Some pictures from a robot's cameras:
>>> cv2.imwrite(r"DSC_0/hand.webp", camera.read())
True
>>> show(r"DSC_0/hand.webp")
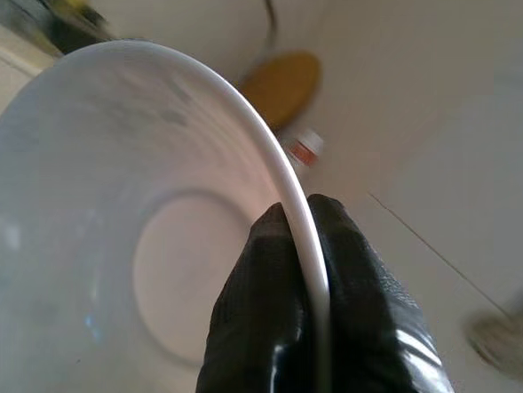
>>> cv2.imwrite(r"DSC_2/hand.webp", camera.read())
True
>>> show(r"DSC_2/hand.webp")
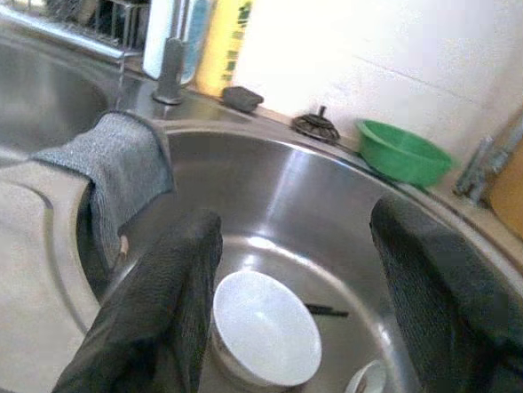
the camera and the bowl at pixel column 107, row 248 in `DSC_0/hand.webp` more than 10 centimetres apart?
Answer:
yes
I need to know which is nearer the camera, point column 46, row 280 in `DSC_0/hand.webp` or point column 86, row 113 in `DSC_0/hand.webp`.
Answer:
Looking at point column 46, row 280 in `DSC_0/hand.webp` and point column 86, row 113 in `DSC_0/hand.webp`, what sits nearer the lens is point column 86, row 113 in `DSC_0/hand.webp`.
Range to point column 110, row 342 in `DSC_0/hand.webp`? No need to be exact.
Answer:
Along the camera's viewing axis, point column 110, row 342 in `DSC_0/hand.webp` is 14 centimetres out.
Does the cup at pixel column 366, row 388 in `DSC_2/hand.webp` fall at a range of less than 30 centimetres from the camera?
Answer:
no
